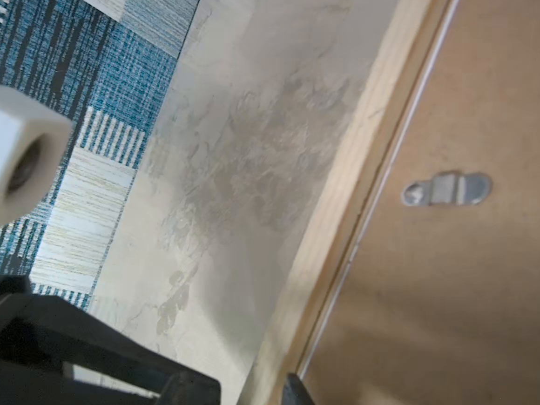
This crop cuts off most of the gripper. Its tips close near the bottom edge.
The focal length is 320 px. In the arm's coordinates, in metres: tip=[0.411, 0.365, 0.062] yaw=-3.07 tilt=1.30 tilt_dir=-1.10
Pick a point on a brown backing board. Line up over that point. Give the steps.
Brown backing board: pixel (495, 375)
Going straight down, the gripper lands at: (317, 402)
Offset right in the picture ≈ 0.057 m
Offset up in the picture ≈ 0.000 m
Picture right, in the arm's axes = (cos(yaw), sin(yaw)) = (cos(-3.07), sin(-3.07)) = (-0.997, -0.072)
Picture up, in the arm's axes = (-sin(yaw), cos(yaw)) = (0.072, -0.997)
Move = offset right × picture right + offset up × picture up = 0.057 × (-0.997, -0.072) + 0.000 × (0.072, -0.997) = (-0.057, -0.004) m
Target = tip + move = (0.411, 0.365) + (-0.057, -0.004) = (0.354, 0.361) m
Length of the move = √((-0.057)² + (-0.004)²) = 0.057 m
Lined up before the move (within 0.02 m)? 0.057 ≥ 0.02, so no
